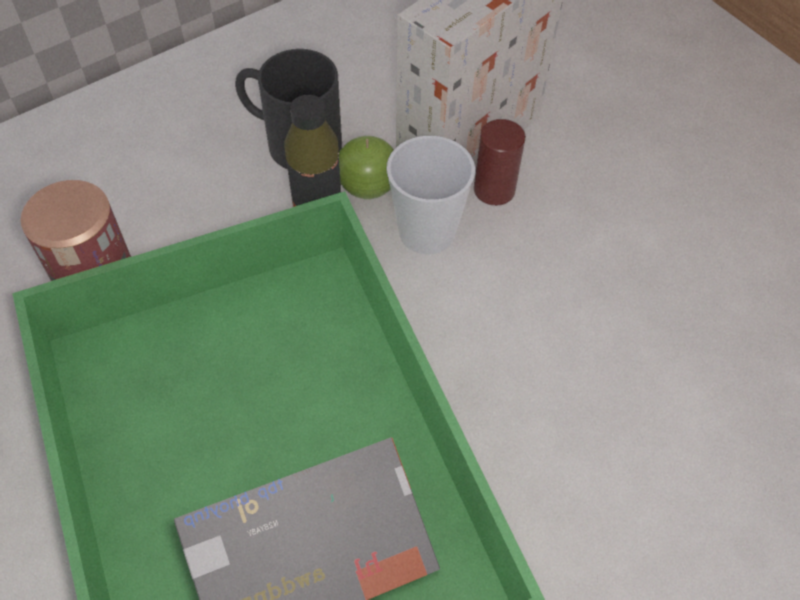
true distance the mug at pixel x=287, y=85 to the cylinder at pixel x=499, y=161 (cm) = 24.1
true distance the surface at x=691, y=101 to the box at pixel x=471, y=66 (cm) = 33.1
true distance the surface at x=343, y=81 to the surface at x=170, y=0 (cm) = 33.6
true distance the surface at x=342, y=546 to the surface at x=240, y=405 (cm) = 19.2
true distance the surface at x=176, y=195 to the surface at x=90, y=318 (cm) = 16.8
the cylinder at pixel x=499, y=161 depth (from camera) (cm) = 85.1
